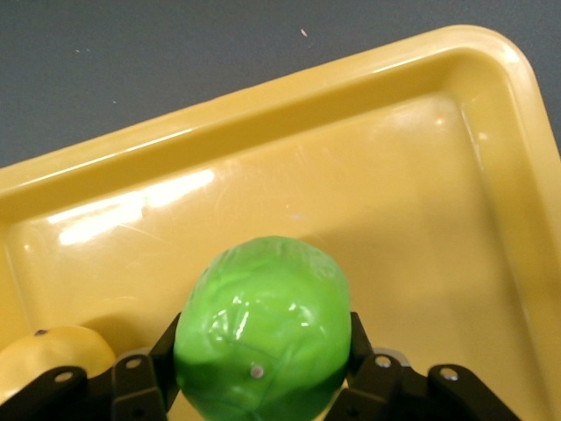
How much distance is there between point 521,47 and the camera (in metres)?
0.19

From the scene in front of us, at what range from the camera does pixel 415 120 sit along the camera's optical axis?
0.20m

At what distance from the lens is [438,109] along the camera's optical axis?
195 mm

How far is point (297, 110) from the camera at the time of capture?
0.19 meters

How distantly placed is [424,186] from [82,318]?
0.22 m

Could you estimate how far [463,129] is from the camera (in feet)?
0.64

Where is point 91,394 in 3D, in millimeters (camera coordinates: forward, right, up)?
(106, -60, -57)

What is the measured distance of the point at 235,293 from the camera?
10.8cm

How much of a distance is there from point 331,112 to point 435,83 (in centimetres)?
6.1

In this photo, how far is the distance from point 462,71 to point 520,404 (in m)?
0.19

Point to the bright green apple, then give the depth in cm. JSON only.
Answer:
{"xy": [261, 330], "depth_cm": 10.4}

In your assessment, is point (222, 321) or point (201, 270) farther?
point (201, 270)

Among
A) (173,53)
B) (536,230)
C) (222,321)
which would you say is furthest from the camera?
(173,53)

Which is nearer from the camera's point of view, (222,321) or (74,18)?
(222,321)

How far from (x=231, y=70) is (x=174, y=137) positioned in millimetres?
55

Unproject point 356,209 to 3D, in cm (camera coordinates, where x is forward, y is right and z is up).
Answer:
(19.7, 4.3, 0.2)

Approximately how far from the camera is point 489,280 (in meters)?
0.19

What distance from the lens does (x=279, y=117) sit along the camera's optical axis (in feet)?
0.61
